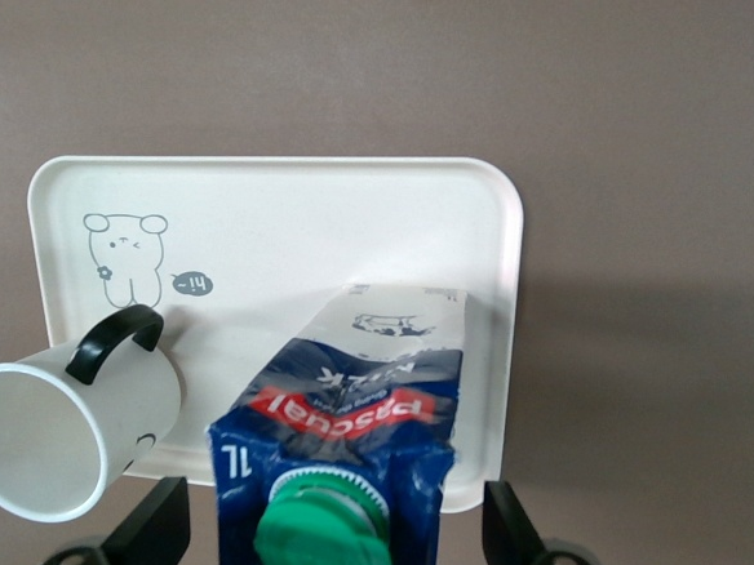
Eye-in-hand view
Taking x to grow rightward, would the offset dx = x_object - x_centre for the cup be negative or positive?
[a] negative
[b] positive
a
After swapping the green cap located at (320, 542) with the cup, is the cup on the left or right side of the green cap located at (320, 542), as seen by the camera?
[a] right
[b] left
a
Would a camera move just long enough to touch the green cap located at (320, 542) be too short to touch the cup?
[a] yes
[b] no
a
